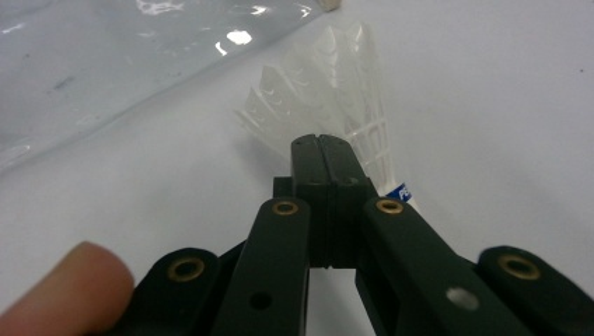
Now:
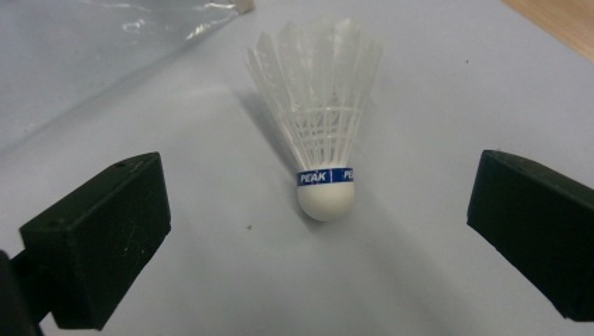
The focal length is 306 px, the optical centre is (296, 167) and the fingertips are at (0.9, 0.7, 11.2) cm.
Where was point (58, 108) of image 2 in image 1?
[132, 97]
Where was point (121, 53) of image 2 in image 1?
[199, 46]
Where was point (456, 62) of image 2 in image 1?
[568, 71]
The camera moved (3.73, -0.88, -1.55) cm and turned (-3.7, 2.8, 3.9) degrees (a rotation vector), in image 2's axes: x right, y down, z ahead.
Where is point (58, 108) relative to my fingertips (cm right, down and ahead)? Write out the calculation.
Same point in image 1: (132, 97)
Lens distortion: small
With the camera's turn undone = (132, 97) rotated by (3.7, -2.8, -3.9) degrees = (104, 86)
Parallax in x = 104 - 58 = 46 px
Pixels from centre = 104 - 296 = -192 px
Depth = (focal length * move right - pixels from centre * move ahead) / parallax = (306 * 3.73 - (-192) * (-1.55)) / 46 = (1141.38 - 297.6) / 46 = 843.78 / 46 = 18.3 cm
Right of the camera: about -14.4 cm
Down from the camera: about -3.6 cm
Offset = (right, down, depth) - fingertips = (-14.4, -3.6, 18.3) - (0.9, 0.7, 11.2) = (-15.3, -4.3, 7.1) cm
Between the fingers? no
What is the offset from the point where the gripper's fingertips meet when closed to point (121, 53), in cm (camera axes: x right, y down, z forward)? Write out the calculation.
Same point in image 1: (199, 46)
Lens distortion: small
With the camera's turn undone = (199, 46) rotated by (3.7, -2.8, -3.9) degrees = (170, 28)
Parallax in x = 170 - 121 = 49 px
Pixels from centre = 170 - 296 = -126 px
Depth = (focal length * move right - pixels from centre * move ahead) / parallax = (306 * 3.73 - (-126) * (-1.55)) / 49 = (1141.38 - 195.3) / 49 = 946.08 / 49 = 19.3 cm
Right of the camera: about -11.2 cm
Down from the camera: about -7.3 cm
Offset = (right, down, depth) - fingertips = (-11.2, -7.3, 19.3) - (0.9, 0.7, 11.2) = (-12.1, -8.0, 8.1) cm
Between the fingers? no
